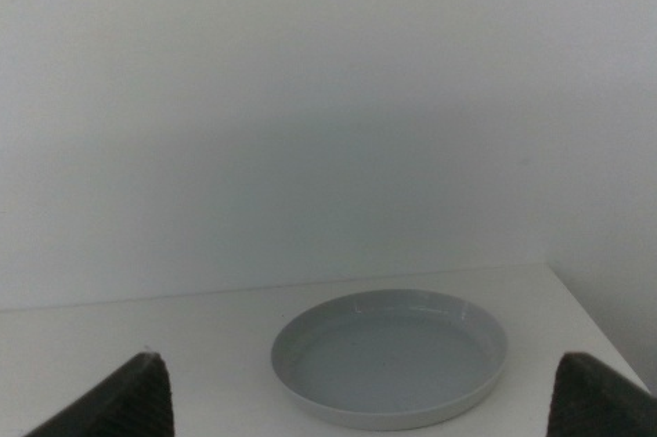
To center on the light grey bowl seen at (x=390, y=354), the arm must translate right.
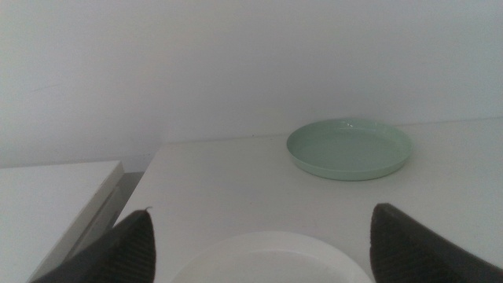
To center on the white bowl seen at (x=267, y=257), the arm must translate right.
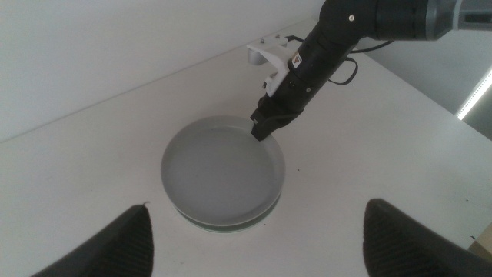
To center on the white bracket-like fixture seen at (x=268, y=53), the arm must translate right.
